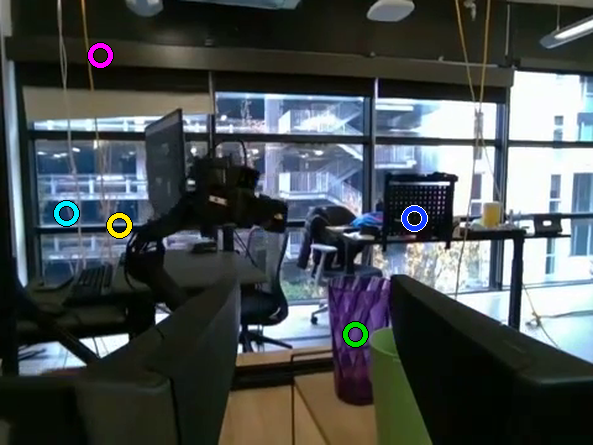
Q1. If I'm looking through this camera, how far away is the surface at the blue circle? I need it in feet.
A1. About 9 feet.

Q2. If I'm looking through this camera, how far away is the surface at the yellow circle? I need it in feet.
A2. Close to 13 feet.

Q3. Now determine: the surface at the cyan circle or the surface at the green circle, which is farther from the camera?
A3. The surface at the cyan circle sits farther back.

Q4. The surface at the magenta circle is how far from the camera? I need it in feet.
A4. Its depth is about 12 feet.

